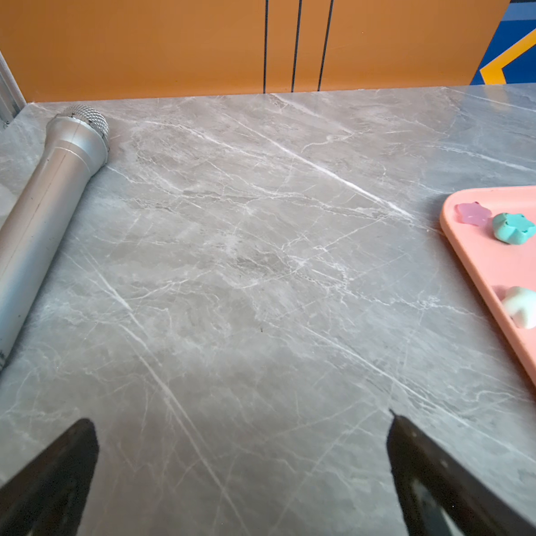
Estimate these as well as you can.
Is the microphone left or right of the gripper, and by how much?
=> 13.4 cm left.
Looking at this photo, what's the depth of the microphone?
=> Maybe 17.9 cm.
in gripper frame, up/down to the microphone?
=> You need 0.9 cm up.
